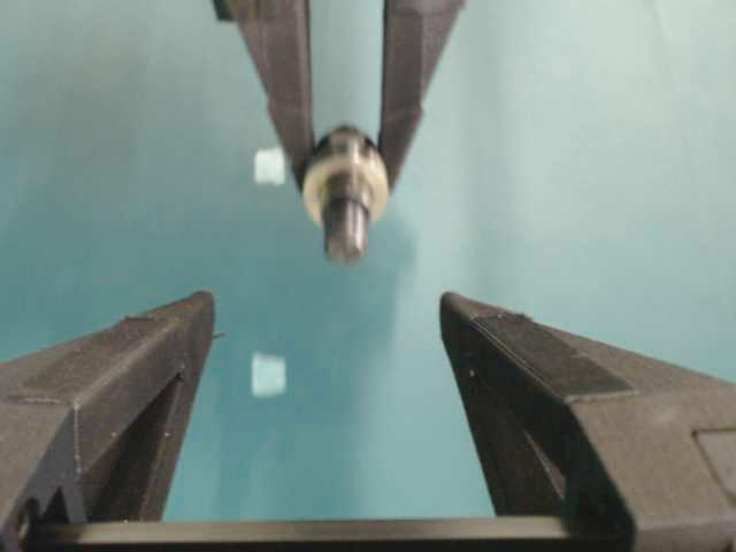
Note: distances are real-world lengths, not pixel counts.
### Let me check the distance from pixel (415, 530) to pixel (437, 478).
17.8 cm

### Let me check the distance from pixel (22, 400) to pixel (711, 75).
31.1 cm

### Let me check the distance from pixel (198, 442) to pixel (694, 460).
19.2 cm

